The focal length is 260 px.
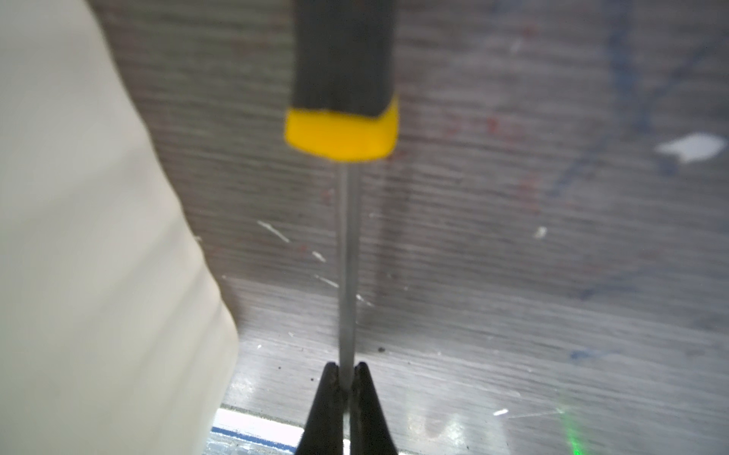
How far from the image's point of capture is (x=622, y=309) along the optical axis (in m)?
0.062

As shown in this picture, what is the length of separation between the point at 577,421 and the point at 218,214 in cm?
15.2

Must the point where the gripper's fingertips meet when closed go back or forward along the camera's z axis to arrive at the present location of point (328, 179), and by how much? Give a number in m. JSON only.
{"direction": "back", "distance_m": 0.041}

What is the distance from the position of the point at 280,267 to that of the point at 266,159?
0.110 ft

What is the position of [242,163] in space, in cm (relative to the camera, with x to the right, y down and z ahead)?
(-2.3, -1.3, 5.5)

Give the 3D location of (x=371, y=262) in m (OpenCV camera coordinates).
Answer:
(0.005, 0.008, 0.068)

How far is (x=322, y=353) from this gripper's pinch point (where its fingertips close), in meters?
0.018

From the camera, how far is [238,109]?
48mm

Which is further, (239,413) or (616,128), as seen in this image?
(239,413)

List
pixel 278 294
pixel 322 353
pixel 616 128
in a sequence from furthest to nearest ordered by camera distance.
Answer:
pixel 322 353, pixel 278 294, pixel 616 128

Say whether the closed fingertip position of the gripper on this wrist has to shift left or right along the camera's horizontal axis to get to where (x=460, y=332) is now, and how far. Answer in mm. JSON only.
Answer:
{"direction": "right", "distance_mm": 34}

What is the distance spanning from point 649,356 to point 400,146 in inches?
3.57

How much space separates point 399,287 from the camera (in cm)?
7.3

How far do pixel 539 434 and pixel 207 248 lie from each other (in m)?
0.161

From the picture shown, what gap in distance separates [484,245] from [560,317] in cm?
3.4

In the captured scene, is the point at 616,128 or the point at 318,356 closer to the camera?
the point at 616,128

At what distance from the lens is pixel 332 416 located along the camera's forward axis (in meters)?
0.067

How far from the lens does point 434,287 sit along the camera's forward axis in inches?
2.74

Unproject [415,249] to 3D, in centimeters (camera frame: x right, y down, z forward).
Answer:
(1.6, 0.5, 6.2)

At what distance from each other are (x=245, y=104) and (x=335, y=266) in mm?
43

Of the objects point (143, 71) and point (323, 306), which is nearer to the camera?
point (143, 71)

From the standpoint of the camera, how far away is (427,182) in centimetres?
5.1

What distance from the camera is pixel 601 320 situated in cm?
6.6

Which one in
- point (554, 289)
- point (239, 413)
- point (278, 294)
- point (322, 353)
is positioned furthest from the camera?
point (239, 413)

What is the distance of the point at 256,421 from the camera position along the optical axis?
7.92 inches

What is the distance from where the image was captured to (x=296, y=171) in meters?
0.055

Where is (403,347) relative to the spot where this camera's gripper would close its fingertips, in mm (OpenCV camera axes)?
(19, -11, -2)
